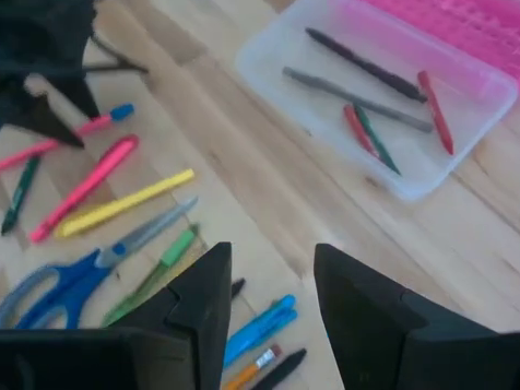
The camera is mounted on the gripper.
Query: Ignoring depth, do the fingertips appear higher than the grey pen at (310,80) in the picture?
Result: No
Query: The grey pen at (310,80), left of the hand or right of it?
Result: Right
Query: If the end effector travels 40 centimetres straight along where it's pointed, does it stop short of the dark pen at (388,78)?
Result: No
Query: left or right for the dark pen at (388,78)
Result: Right
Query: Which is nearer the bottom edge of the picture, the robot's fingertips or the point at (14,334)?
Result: The point at (14,334)
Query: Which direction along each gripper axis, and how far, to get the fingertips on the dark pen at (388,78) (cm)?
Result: 13.0 centimetres to the right / 4.3 centimetres up / 25.9 centimetres forward
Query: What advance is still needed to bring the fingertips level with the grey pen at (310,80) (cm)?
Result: 27.9 centimetres
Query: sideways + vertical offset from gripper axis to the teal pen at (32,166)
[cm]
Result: 22.4 centimetres to the left / 4.3 centimetres down
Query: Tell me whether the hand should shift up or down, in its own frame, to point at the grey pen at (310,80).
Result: Up
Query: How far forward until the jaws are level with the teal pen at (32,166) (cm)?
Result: 25.5 centimetres
